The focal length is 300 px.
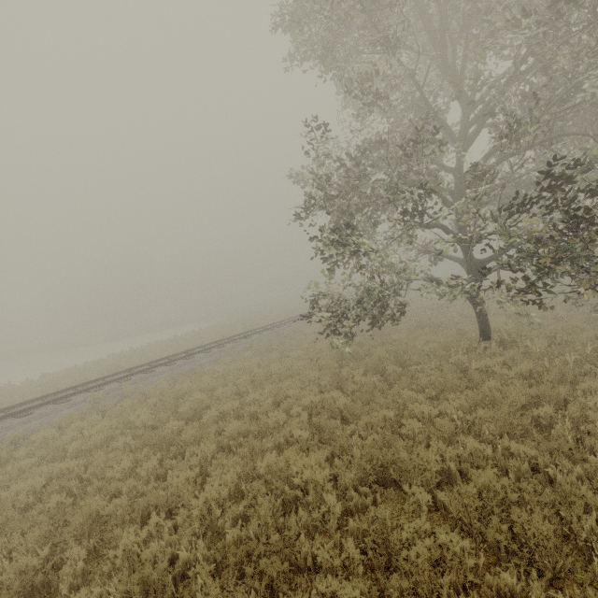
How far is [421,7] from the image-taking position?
34.2ft

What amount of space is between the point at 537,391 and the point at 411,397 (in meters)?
2.97

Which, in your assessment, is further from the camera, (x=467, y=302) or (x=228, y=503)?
(x=467, y=302)

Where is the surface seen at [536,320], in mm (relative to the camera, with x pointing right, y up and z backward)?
(6263, -554, -7875)

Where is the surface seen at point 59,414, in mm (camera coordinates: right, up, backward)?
(-9086, -4375, -11336)

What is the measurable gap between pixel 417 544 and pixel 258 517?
7.91 ft

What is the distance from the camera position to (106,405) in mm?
11992

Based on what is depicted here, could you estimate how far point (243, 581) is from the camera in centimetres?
369

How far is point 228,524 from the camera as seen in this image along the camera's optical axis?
15.7 ft

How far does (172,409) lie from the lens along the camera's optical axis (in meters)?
10.1

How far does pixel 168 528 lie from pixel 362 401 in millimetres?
4858

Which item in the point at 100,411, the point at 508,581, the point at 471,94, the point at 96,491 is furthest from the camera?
the point at 100,411

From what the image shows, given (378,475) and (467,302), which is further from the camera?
(467,302)

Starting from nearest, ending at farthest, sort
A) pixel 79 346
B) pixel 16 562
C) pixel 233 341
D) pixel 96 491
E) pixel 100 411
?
pixel 16 562 < pixel 96 491 < pixel 100 411 < pixel 233 341 < pixel 79 346

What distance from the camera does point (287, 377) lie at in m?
12.2

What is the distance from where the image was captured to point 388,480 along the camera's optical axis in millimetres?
5301

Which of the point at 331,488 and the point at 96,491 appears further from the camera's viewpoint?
the point at 96,491

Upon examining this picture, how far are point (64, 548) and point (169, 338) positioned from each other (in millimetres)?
29658

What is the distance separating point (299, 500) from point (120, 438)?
18.0 ft

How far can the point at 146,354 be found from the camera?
23.3 metres

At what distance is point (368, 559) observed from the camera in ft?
13.3

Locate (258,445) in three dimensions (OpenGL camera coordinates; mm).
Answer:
(-907, -3263, -6672)
